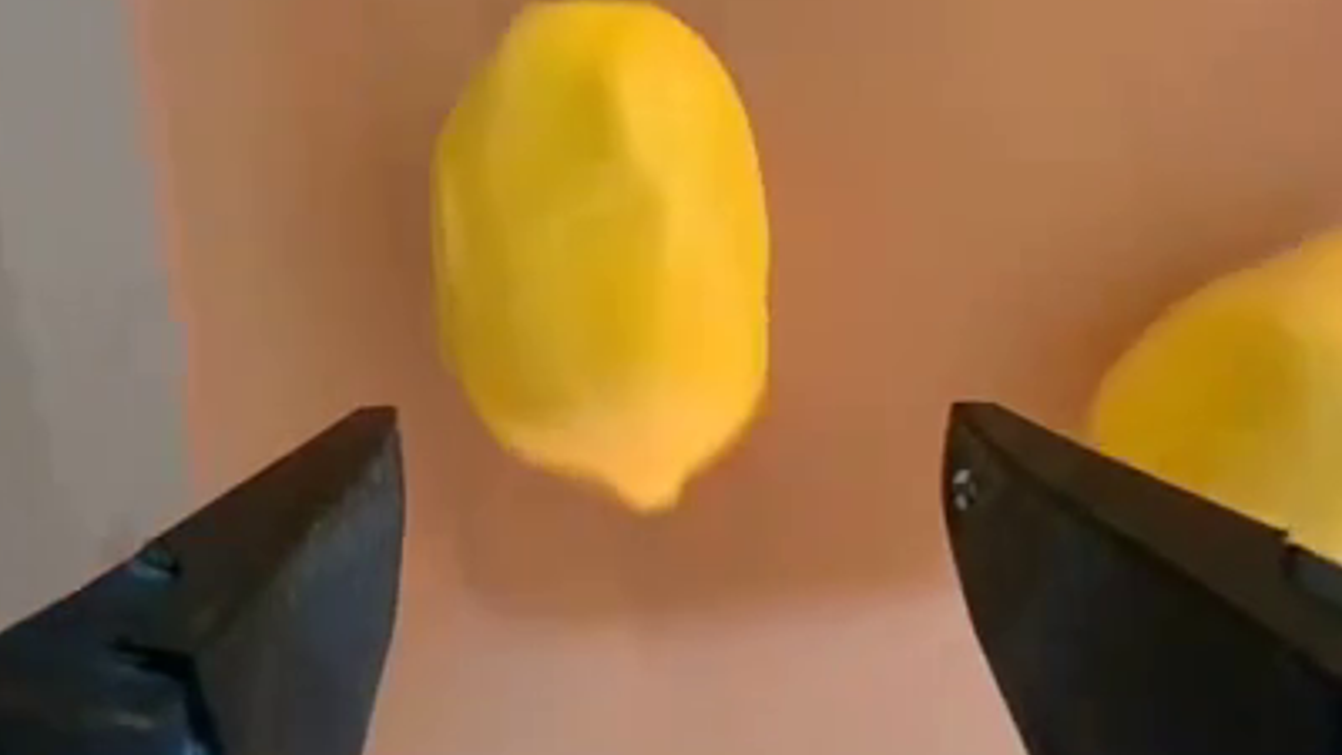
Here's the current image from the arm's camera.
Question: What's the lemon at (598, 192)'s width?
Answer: approx. 4.4 cm

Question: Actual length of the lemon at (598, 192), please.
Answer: approx. 6.3 cm

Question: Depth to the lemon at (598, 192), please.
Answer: approx. 13.5 cm

